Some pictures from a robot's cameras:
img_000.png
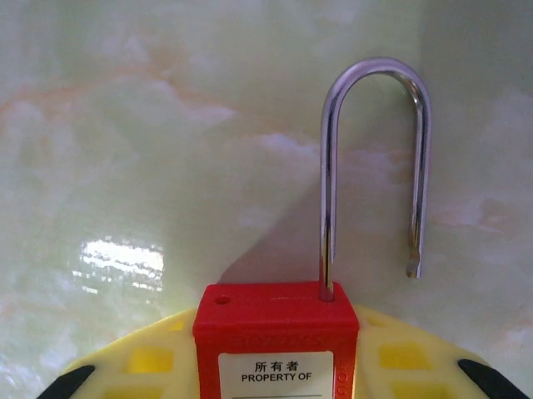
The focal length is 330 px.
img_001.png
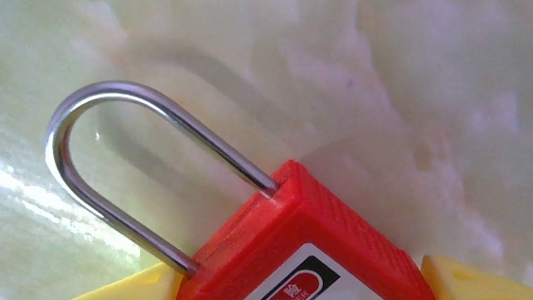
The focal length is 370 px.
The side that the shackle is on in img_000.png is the right.
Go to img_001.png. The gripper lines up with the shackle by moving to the left.
